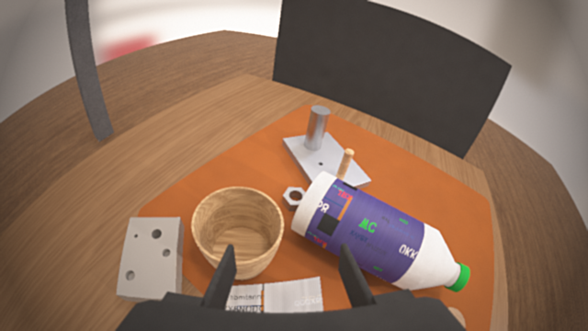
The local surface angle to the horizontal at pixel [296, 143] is 0 deg.
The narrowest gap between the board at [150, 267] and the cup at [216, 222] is 28 mm.
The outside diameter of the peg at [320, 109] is 27 mm.
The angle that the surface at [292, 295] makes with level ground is 25 deg.
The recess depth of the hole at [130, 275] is 6 mm.
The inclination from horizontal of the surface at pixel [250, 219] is 79 deg.
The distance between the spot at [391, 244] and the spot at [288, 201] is 122 mm.
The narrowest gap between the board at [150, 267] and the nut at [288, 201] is 116 mm.
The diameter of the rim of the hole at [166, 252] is 9 mm.
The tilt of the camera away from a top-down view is 49 deg.
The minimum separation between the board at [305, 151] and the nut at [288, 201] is 17 mm.
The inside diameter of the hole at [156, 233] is 11 mm.
